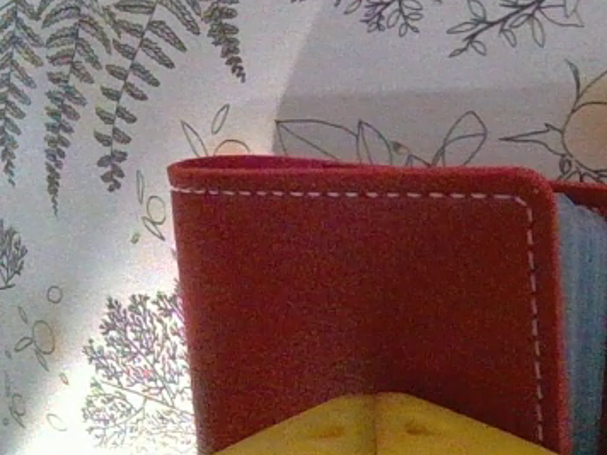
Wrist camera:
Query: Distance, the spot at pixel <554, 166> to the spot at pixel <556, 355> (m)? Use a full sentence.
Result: The vector from the spot at pixel <554, 166> to the spot at pixel <556, 355> has a length of 0.028 m.
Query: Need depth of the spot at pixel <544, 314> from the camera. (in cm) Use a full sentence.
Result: Relative to the camera, the spot at pixel <544, 314> sits at a depth of 8.0 cm.
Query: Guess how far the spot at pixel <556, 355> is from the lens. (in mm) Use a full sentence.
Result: In this image, the depth of the spot at pixel <556, 355> is roughly 81 mm.
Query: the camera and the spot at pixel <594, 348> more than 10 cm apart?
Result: No
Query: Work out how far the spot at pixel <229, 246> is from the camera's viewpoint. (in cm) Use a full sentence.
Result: From the lens, the spot at pixel <229, 246> is about 10.5 cm away.
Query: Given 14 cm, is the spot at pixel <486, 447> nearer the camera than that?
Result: Yes
